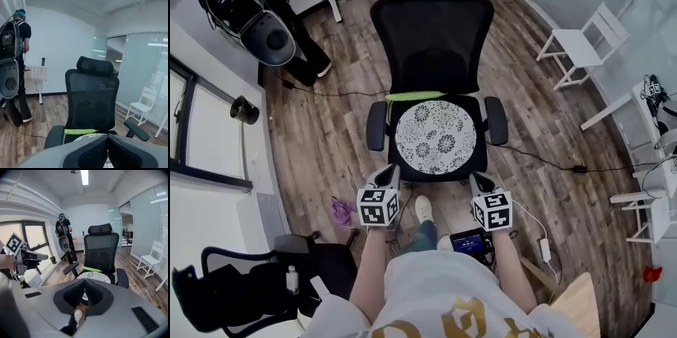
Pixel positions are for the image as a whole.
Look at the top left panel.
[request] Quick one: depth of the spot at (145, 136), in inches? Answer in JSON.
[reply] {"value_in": 12.8}
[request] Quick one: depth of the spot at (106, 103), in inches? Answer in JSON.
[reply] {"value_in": 27.0}
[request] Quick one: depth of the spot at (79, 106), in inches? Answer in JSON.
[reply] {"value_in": 25.5}
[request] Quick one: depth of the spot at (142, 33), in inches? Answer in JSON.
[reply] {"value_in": 65.8}
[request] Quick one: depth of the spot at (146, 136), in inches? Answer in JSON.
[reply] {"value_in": 12.7}
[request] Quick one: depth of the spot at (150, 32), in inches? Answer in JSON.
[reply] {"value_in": 57.4}
